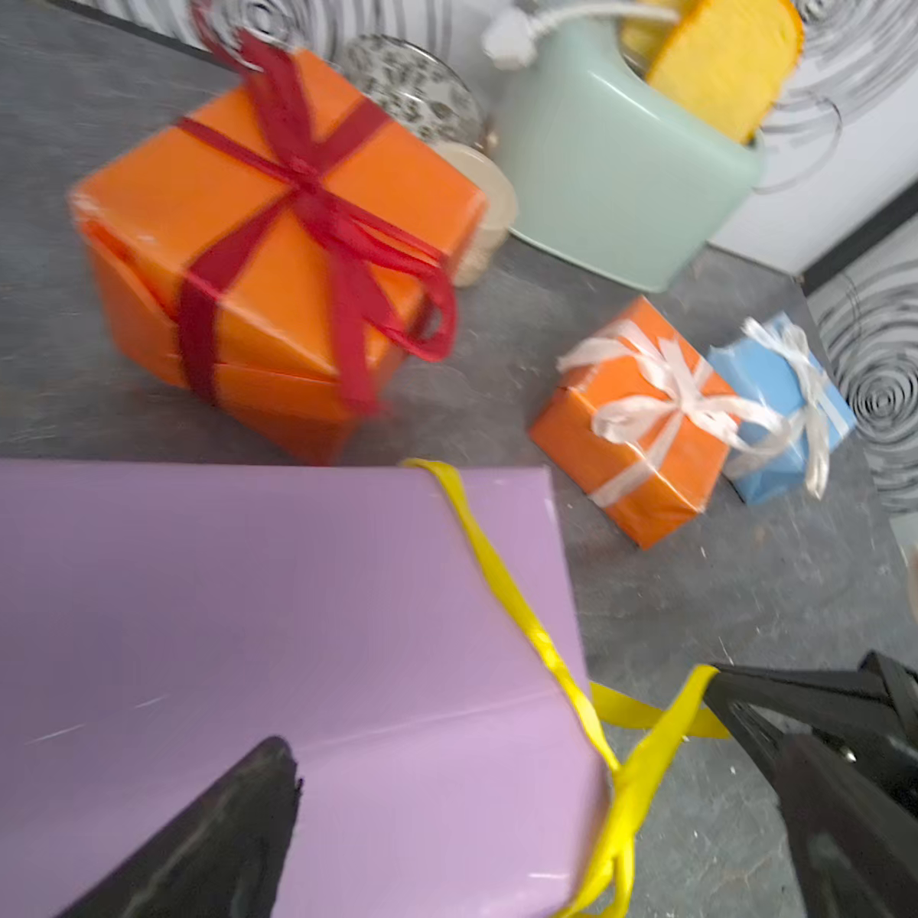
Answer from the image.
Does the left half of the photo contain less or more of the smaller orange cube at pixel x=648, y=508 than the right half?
Less.

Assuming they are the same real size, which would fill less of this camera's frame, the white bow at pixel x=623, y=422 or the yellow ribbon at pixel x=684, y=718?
The white bow.

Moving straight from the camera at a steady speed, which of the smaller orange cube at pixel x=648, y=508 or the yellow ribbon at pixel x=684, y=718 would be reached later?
The smaller orange cube.

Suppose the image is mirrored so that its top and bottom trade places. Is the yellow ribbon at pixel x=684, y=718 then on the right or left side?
Right.

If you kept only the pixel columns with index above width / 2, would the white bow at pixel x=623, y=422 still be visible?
Yes.

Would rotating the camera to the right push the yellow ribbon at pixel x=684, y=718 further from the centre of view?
No.

